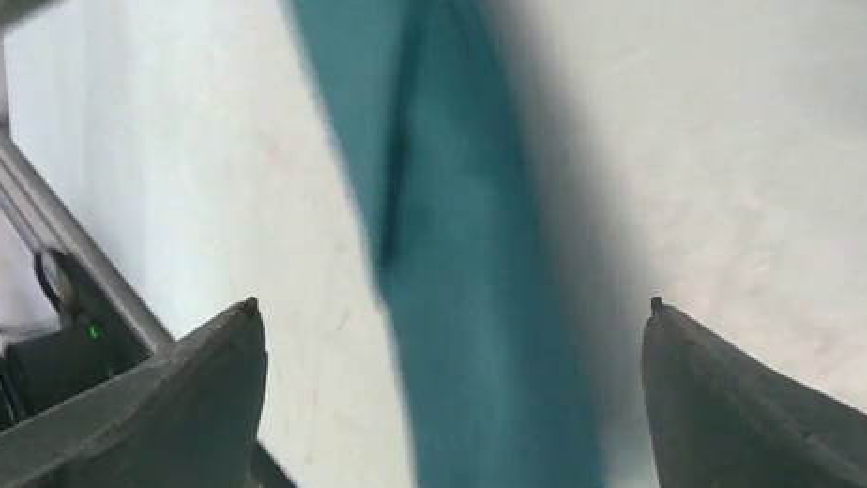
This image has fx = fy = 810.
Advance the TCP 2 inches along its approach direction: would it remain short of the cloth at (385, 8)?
yes
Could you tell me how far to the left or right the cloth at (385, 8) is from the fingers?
0.8 inches to the left
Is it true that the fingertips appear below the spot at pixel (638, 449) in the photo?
no
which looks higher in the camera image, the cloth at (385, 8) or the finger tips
the cloth at (385, 8)
